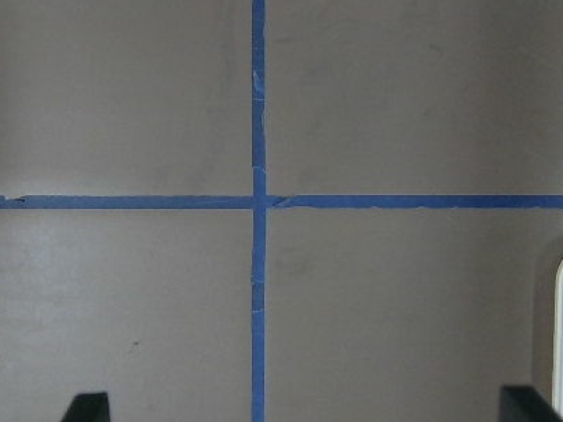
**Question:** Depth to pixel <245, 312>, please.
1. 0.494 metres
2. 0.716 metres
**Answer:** 1

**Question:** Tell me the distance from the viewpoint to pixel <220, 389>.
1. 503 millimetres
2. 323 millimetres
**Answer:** 1

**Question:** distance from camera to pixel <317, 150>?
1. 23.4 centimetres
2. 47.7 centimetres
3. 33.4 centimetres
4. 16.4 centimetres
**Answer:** 2

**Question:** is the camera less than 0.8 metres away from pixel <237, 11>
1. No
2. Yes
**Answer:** 2

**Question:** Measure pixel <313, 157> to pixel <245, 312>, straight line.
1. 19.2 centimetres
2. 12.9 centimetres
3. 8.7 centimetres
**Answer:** 2

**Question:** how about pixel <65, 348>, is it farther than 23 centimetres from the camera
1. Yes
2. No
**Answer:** 1

